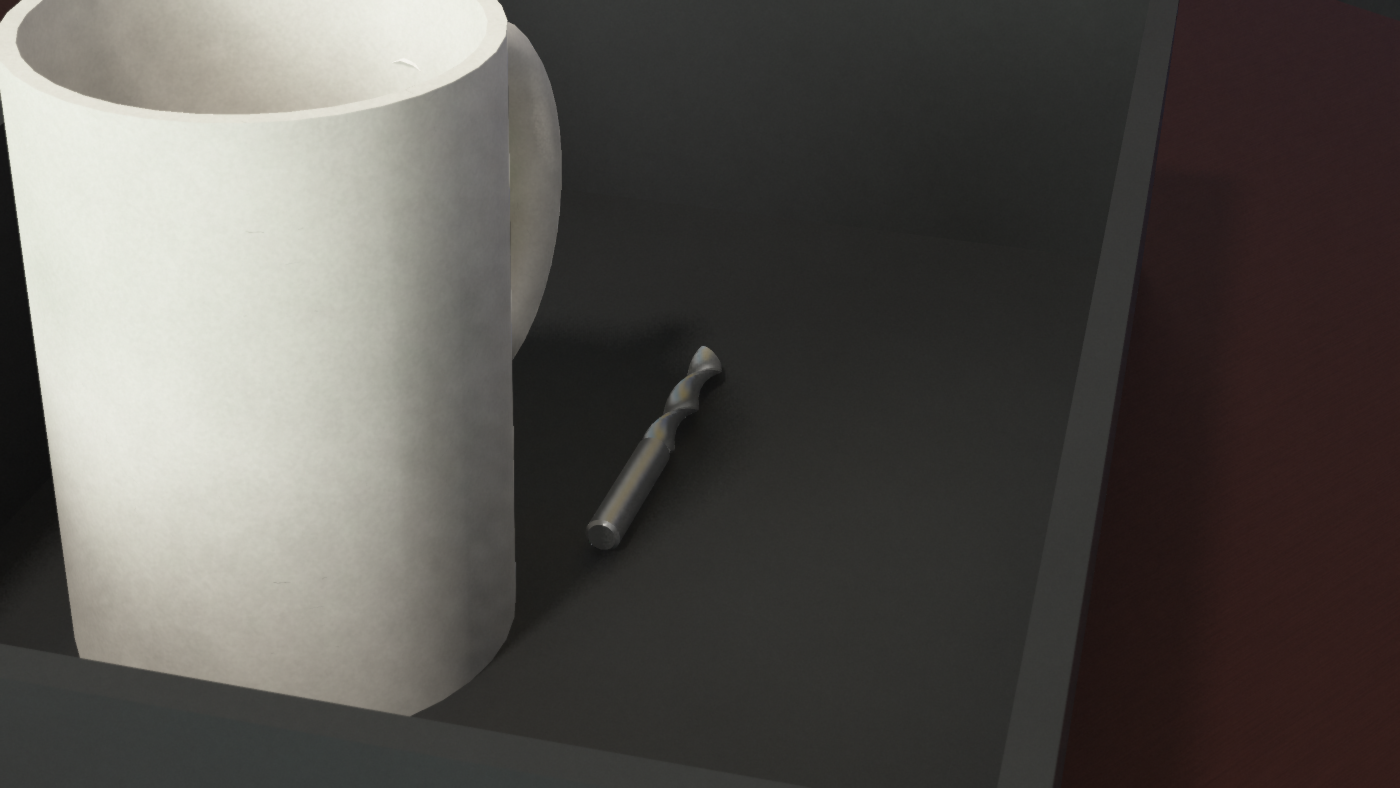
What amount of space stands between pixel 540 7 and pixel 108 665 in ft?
0.960

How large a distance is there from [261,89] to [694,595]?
0.377ft

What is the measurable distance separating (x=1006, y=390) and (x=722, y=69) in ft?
0.357

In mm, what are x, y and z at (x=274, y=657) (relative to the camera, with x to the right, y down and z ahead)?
(-66, 41, 348)

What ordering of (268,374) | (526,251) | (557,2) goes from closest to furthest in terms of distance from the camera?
1. (268,374)
2. (526,251)
3. (557,2)

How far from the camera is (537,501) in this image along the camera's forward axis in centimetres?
42.0

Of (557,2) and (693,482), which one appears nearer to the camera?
(693,482)

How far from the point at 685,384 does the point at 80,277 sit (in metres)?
0.153

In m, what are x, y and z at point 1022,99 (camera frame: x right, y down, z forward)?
(0.072, -0.066, 0.503)

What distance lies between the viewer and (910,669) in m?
0.378

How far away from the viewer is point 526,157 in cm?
40.5

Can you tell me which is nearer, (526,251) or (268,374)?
(268,374)

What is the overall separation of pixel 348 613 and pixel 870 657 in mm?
91

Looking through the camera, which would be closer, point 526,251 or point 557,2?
point 526,251

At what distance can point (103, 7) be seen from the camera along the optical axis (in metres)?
0.356

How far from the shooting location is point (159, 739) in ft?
0.825

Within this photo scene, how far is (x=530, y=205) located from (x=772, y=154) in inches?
4.95

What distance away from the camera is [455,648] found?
36.5cm

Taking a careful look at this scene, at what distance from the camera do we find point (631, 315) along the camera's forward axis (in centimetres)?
48.6

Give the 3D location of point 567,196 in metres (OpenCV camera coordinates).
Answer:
(-0.032, -0.047, 0.538)

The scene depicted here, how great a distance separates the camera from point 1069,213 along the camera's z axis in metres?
0.513

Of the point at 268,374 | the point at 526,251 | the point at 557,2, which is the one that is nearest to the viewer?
the point at 268,374

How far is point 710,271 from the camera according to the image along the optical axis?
505 mm
